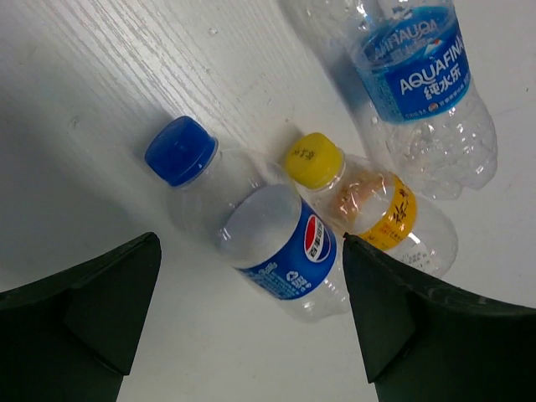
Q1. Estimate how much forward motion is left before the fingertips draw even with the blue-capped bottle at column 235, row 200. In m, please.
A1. 0.053 m along the approach axis.

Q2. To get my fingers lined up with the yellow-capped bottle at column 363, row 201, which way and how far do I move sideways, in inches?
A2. I'd say 2.7 in to the right.

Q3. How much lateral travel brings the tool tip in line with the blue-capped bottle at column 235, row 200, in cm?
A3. Best guess: 1.2 cm to the left.

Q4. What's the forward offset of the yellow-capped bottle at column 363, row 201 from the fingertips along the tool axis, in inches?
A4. The yellow-capped bottle at column 363, row 201 is 2.0 in ahead.

